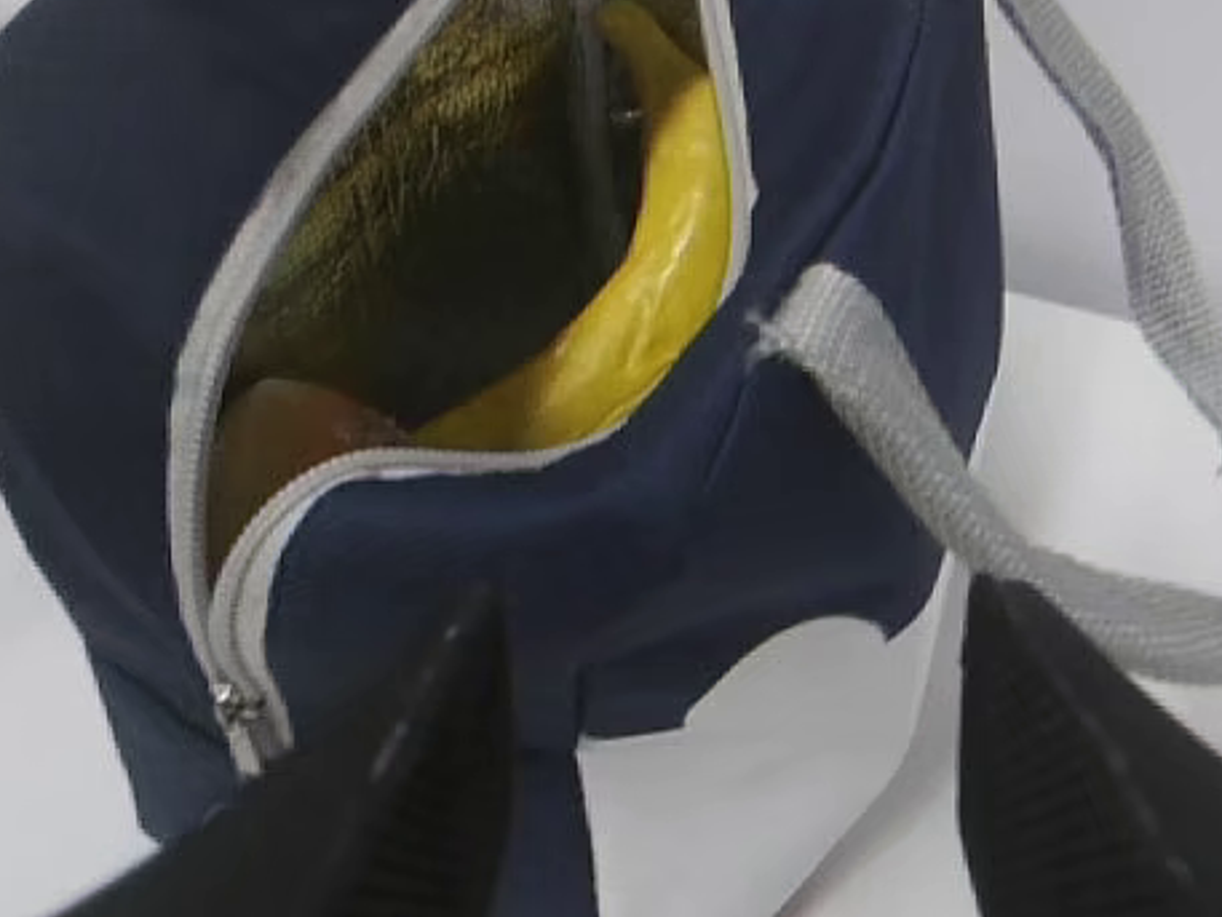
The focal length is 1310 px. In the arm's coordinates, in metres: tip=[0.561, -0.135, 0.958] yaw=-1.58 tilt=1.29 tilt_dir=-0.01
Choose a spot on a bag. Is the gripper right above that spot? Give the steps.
Bag: at (766, 503)
Where the gripper would land: below the picture
Offset right in the picture ≈ 0.007 m
Offset up in the picture ≈ 0.049 m
Picture right, in the arm's axes = (cos(yaw), sin(yaw)) = (cos(-1.58), sin(-1.58)) = (-0.009, -1.000)
Picture up, in the arm's axes = (-sin(yaw), cos(yaw)) = (1.000, -0.009)
Move = offset right · picture right + offset up · picture up = 0.007 · (-0.009, -1.000) + 0.049 · (1.000, -0.009) = (0.049, -0.007) m
Goal = tip + move = (0.561, -0.135) + (0.049, -0.007) = (0.610, -0.142) m
Length of the move = √(0.049² + (-0.007)²) = 0.049 m
Lined up (within 0.02 m)? 0.049 ≥ 0.02, so no
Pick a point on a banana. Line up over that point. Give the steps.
Banana: at (651, 257)
Where the gripper would land: below the picture
Offset right in the picture ≈ -0.016 m
Offset up in the picture ≈ 0.213 m
Picture right, in the arm's axes = (cos(yaw), sin(yaw)) = (cos(-1.58), sin(-1.58)) = (-0.009, -1.000)
Picture up, in the arm's axes = (-sin(yaw), cos(yaw)) = (1.000, -0.009)
Move = offset right · picture right + offset up · picture up = -0.016 · (-0.009, -1.000) + 0.213 · (1.000, -0.009) = (0.213, 0.014) m
Goal = tip + move = (0.561, -0.135) + (0.213, 0.014) = (0.774, -0.121) m
Length of the move = √(0.213² + 0.014²) = 0.213 m
Lined up already (within 0.02 m)? 0.213 ≥ 0.02, so no
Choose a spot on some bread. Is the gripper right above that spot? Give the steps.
Bread: at (287, 437)
Where the gripper would land: below the picture
Offset right in the picture ≈ -0.093 m
Offset up in the picture ≈ 0.140 m
Picture right, in the arm's axes = (cos(yaw), sin(yaw)) = (cos(-1.58), sin(-1.58)) = (-0.009, -1.000)
Picture up, in the arm's axes = (-sin(yaw), cos(yaw)) = (1.000, -0.009)
Move = offset right · picture right + offset up · picture up = -0.093 · (-0.009, -1.000) + 0.140 · (1.000, -0.009) = (0.141, 0.092) m
Goal = tip + move = (0.561, -0.135) + (0.141, 0.092) = (0.702, -0.043) m
Length of the move = √(0.141² + 0.092²) = 0.168 m
Lined up (within 0.02 m)? 0.168 ≥ 0.02, so no
